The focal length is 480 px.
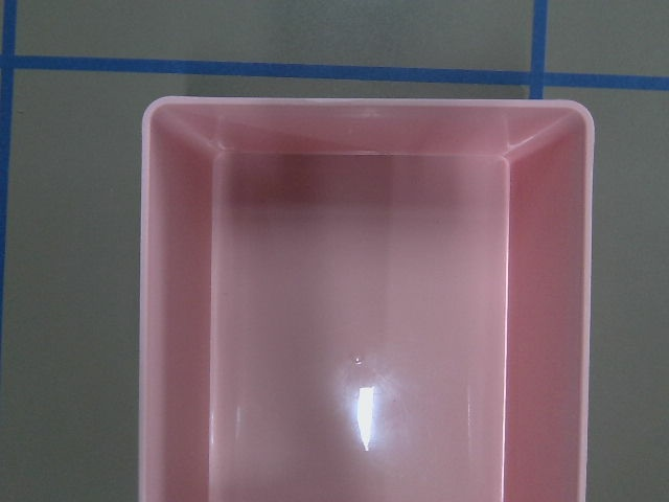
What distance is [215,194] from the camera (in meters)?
0.367

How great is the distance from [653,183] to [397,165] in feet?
0.634

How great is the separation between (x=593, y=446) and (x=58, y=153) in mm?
468

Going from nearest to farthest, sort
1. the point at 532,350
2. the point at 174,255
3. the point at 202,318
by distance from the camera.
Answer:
the point at 174,255 → the point at 532,350 → the point at 202,318

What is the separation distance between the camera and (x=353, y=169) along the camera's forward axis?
0.366m

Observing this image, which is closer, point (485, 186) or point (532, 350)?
point (532, 350)

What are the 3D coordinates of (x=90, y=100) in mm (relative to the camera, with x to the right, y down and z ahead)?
(-189, -114, 372)

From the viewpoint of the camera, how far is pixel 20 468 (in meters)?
0.378

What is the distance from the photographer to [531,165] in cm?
33.2

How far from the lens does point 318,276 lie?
36.8 cm

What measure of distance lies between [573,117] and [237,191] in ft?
0.758

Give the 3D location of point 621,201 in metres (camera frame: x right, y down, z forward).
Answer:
(0.215, -0.036, 0.364)

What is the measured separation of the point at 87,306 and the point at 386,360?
23.4cm

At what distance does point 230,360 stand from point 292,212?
12.2cm

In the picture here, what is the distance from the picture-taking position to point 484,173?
36.4cm

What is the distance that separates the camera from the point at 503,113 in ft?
0.906

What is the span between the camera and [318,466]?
0.370 m

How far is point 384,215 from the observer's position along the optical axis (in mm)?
366

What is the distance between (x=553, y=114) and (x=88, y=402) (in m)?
0.385

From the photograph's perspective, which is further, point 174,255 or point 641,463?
point 641,463

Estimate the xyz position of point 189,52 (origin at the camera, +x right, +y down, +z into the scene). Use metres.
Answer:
(-0.112, -0.150, 0.369)

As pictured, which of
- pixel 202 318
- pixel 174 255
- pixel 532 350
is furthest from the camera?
pixel 202 318
